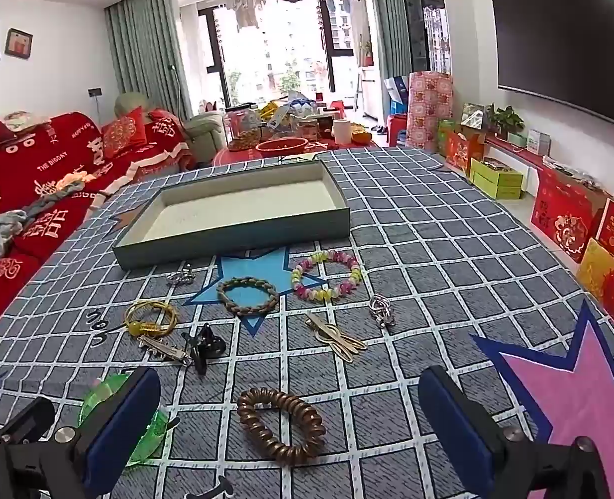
**What depth would a depth sensor at the camera report for the surface at column 352, row 50? Report lengths in mm.**
4187

**Is the gold hairpin near column 335, row 338 further back in the scene than the empty shallow box near column 241, row 211? True or false?**
false

**The empty shallow box near column 241, row 211 from the surface at column 395, row 110, distance? Report lengths in mm.**
3174

**How far are the gold hairpin near column 335, row 338 and the surface at column 179, row 495 from each other? Report lengths in mm.**
157

